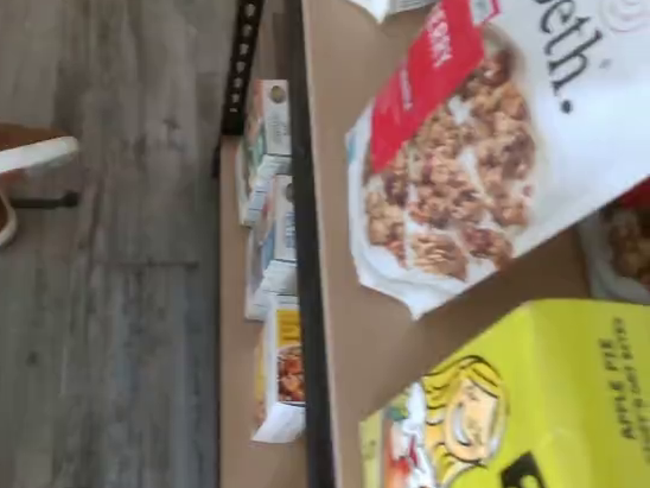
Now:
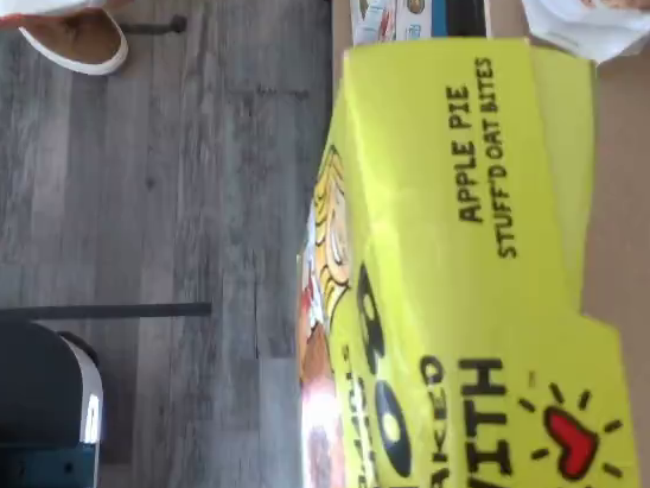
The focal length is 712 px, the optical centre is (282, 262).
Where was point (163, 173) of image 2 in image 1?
[46, 349]
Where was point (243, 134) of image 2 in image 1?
[133, 307]
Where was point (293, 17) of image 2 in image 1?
[185, 194]
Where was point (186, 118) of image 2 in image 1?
[74, 291]
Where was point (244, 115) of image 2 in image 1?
[134, 287]
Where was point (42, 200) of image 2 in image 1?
out of view
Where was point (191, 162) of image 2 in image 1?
[77, 336]
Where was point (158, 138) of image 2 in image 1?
[43, 312]
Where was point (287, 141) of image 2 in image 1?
[177, 313]
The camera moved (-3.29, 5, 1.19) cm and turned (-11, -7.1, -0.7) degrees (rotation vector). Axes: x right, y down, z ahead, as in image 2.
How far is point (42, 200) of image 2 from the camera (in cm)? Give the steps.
Match in image 1: out of view, so can't triangulate
Estimated depth ≈ 106.7 cm
